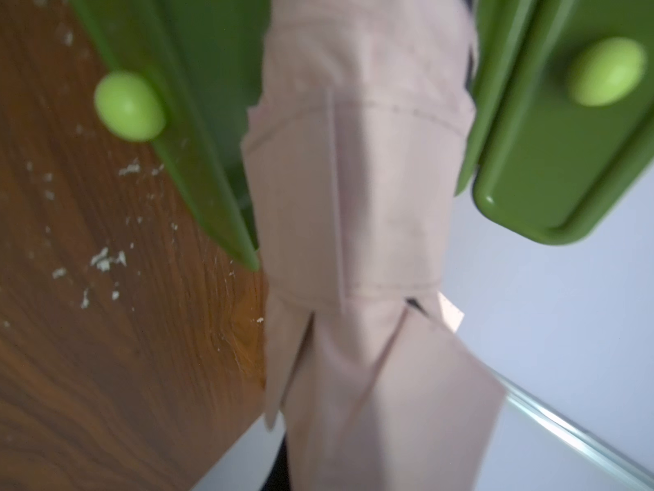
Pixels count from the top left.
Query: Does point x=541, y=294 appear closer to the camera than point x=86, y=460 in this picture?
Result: No
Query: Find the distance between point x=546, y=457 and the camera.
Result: 0.509 m
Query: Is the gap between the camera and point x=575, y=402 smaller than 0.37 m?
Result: No
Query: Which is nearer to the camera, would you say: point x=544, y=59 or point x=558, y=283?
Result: Point x=544, y=59
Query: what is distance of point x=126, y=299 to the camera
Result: 0.205 m
